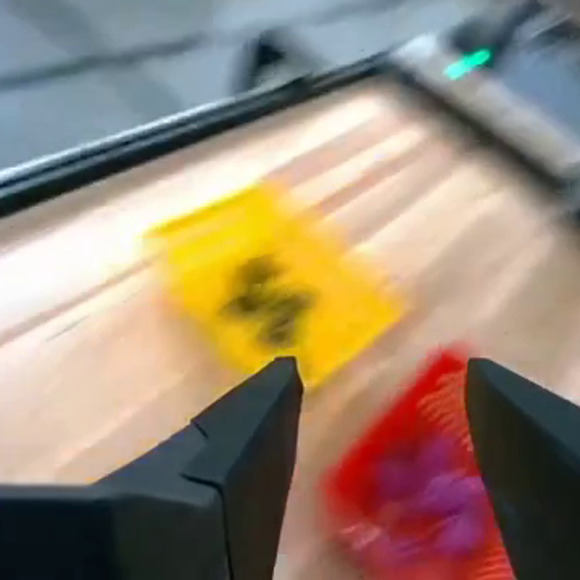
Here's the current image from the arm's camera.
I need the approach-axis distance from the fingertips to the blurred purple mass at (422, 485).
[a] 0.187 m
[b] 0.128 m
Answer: [a] 0.187 m
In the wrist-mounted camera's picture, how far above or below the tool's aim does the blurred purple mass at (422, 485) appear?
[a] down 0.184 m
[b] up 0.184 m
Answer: [a] down 0.184 m
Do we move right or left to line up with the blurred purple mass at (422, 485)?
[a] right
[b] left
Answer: [a] right
